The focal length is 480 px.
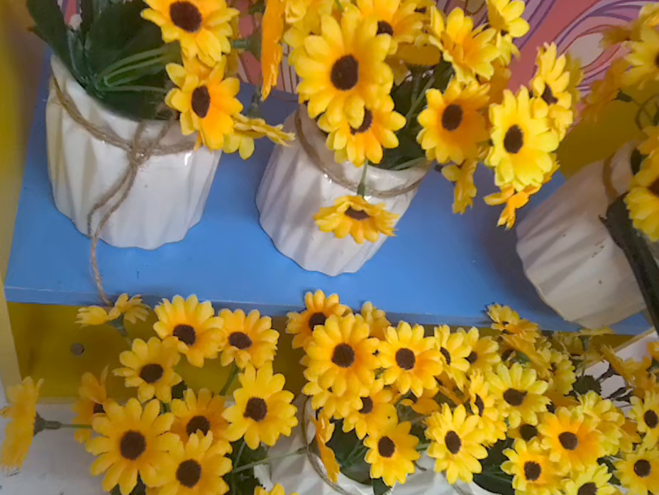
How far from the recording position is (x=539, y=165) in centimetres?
21.6

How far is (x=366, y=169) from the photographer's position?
25.3 centimetres

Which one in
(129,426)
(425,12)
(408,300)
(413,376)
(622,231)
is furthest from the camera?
(408,300)

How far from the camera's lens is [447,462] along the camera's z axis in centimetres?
24.7

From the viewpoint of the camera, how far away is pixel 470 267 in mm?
377

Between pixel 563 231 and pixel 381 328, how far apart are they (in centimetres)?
12.6

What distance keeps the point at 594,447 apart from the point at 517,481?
0.05 m

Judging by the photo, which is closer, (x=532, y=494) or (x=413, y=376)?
(x=413, y=376)

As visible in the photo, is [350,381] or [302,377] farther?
[302,377]

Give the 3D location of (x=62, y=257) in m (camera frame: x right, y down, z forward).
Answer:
(-0.141, 0.005, 0.237)

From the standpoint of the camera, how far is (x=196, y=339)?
0.709 feet

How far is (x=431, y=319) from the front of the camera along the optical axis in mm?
335

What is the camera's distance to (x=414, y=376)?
0.25 metres

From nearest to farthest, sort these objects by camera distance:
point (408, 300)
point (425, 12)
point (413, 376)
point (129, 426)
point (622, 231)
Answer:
point (129, 426) → point (425, 12) → point (413, 376) → point (622, 231) → point (408, 300)

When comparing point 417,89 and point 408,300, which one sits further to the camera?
point 408,300

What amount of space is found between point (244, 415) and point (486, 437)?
14.1 centimetres

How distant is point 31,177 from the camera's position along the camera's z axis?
256 mm

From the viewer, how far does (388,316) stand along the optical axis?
31.8 cm

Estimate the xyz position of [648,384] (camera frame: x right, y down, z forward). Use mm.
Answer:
(242, 101, 387)

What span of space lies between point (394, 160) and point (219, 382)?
5.90 inches

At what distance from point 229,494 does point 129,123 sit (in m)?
0.18

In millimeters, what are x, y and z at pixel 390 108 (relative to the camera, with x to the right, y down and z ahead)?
(25, -56, 223)

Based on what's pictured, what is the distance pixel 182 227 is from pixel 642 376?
1.218ft
